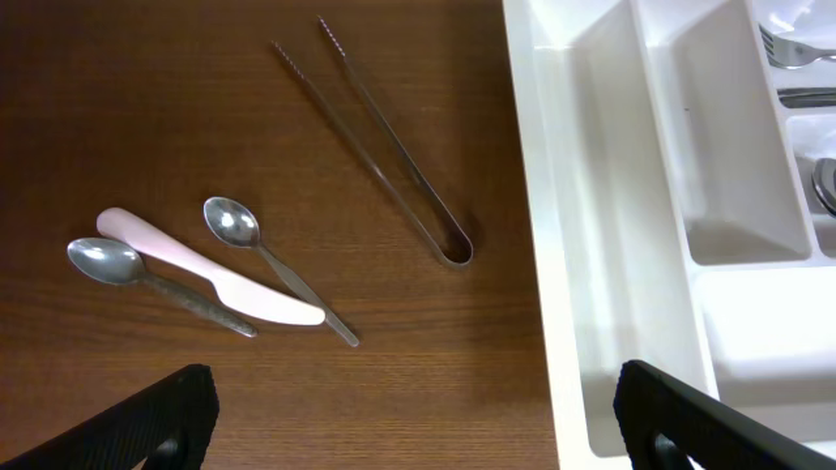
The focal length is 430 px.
Relative to the end effector, the silver spoon located at [230, 219] falls on the left.
Moving straight along its axis, the tool tip reaches the level of the silver spoon located at [230, 219] after 7.4 inches.
Compared with the jaws, the shiny metal utensil located at [457, 259] is off to the right.
The shiny metal utensil located at [457, 259] lies ahead of the gripper tips, along the gripper axis, by 7.5 inches.
